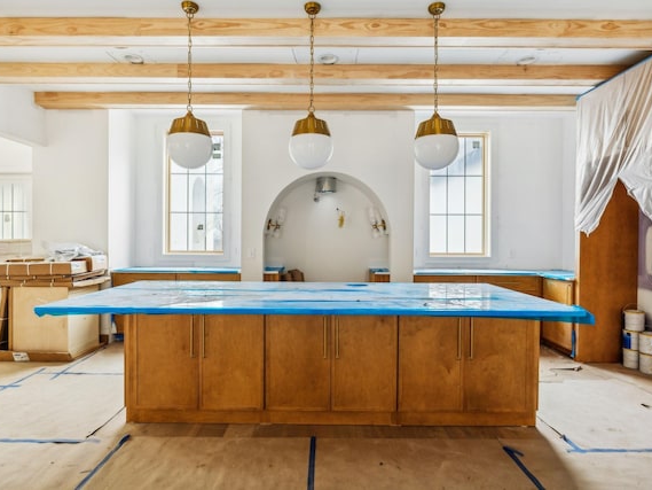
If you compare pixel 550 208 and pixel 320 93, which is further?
pixel 550 208

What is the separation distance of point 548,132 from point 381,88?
2.79 metres

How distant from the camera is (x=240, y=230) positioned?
5842mm

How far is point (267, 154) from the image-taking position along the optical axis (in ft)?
17.0

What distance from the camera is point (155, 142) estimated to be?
5.78 m

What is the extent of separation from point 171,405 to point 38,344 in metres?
2.54

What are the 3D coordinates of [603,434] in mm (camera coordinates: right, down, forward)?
(1951, 1332, 2885)

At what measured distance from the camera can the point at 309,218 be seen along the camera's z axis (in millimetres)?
5789

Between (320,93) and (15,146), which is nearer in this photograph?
(320,93)

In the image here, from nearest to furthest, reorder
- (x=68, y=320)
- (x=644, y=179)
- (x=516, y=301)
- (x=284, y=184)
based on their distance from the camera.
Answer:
(x=516, y=301), (x=644, y=179), (x=68, y=320), (x=284, y=184)

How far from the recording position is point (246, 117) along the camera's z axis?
515 centimetres

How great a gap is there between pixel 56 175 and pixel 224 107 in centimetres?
237

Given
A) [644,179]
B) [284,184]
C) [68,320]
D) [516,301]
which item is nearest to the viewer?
[516,301]

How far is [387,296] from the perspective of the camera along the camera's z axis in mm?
2871

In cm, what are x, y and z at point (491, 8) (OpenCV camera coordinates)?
(126, -181, 311)

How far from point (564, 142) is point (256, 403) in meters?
5.49

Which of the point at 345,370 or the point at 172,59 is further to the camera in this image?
the point at 172,59

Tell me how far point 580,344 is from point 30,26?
242 inches

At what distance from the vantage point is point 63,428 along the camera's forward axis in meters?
2.82

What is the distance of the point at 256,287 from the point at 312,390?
93cm

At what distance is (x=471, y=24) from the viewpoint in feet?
10.6

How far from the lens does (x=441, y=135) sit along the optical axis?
8.61ft

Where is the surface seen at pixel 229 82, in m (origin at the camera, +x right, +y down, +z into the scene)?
(-1.02, -1.72, 4.22)
